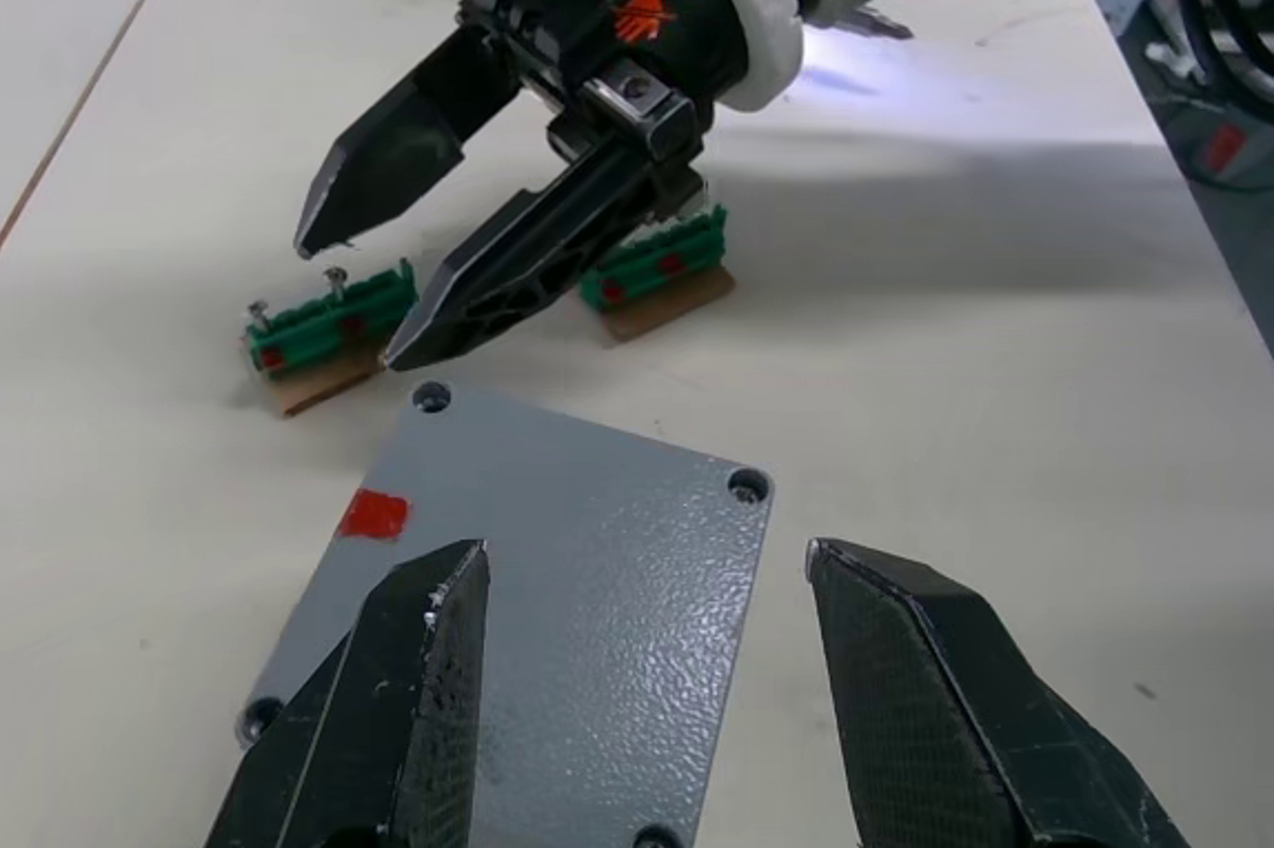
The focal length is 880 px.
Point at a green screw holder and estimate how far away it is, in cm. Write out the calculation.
Pixel: (689, 247)
Edge pixels: (583, 293), (721, 233)
Size in pixels = √((721 - 583)² + (293 - 233)²) = 150 px
True size ≈ 4.6 cm
Depth = focal length · true size / size in pixels = 880 · 4.6 / 150 = 27.0 cm
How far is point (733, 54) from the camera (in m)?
0.20
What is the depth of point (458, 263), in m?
0.20
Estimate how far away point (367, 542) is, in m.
0.15
